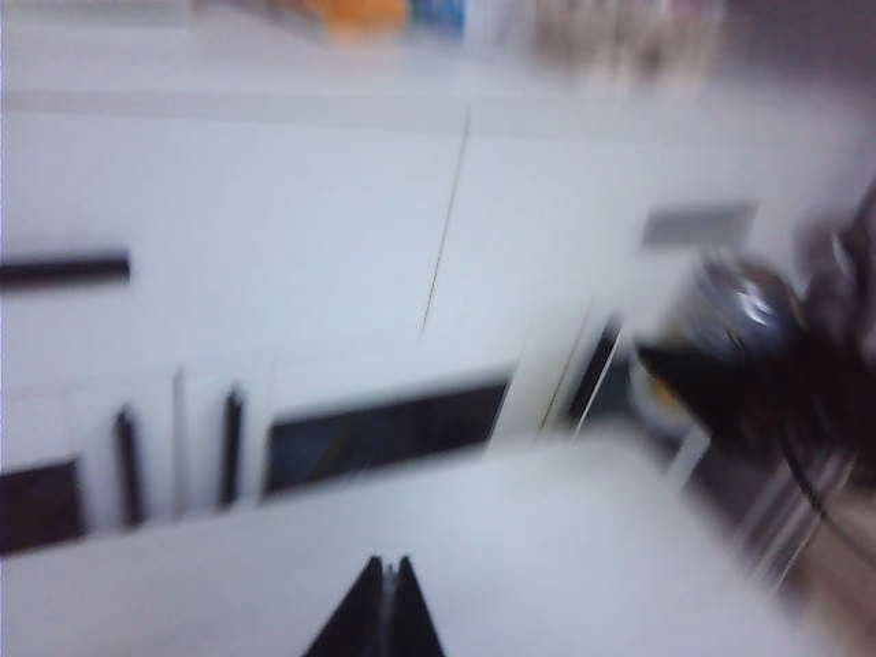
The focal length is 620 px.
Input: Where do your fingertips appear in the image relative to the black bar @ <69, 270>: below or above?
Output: below
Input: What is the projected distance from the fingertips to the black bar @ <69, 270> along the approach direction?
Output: 267 millimetres
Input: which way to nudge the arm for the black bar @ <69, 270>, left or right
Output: left
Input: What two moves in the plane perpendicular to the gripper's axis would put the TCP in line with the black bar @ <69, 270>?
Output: left: 214 millimetres and down: 66 millimetres
